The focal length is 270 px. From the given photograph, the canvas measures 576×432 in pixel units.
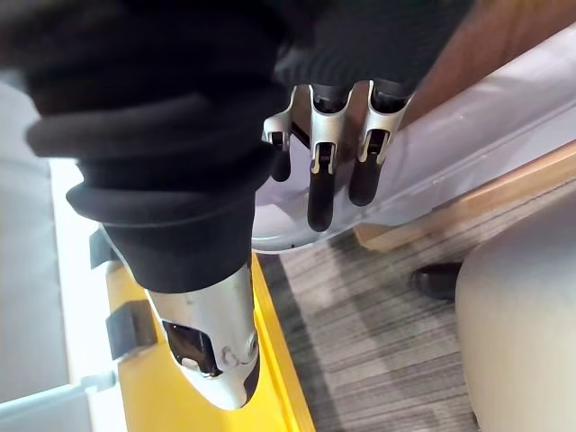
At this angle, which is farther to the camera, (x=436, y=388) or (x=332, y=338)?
(x=332, y=338)

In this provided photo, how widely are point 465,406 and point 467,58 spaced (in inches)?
23.97

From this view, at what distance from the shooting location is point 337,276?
65.4 cm

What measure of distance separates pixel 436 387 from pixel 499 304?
0.50 m

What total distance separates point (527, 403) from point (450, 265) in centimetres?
46.6

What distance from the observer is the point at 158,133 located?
1.66 inches

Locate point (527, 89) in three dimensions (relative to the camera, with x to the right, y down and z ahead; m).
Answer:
(0.083, -0.046, 0.092)

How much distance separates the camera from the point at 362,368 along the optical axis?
0.60m

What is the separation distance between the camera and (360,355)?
1.977ft

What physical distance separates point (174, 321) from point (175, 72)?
51 millimetres

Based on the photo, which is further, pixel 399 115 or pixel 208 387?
pixel 399 115

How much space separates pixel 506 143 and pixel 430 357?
55.5 cm

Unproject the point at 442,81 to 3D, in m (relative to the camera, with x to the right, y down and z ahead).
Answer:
(0.072, -0.066, 0.124)

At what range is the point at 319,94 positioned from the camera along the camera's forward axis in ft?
0.32

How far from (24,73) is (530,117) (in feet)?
0.46

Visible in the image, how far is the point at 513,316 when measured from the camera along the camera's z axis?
0.463ft

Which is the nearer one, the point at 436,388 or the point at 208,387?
the point at 208,387

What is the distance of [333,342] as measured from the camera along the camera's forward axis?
2.088ft

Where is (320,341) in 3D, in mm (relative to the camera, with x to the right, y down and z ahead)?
(90, 275, 652)

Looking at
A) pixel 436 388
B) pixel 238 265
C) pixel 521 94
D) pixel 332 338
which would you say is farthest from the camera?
pixel 332 338

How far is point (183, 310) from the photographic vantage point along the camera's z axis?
2.40 inches

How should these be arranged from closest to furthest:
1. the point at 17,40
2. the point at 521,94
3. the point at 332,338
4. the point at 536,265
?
the point at 17,40 → the point at 521,94 → the point at 536,265 → the point at 332,338

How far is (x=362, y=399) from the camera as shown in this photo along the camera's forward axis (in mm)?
589
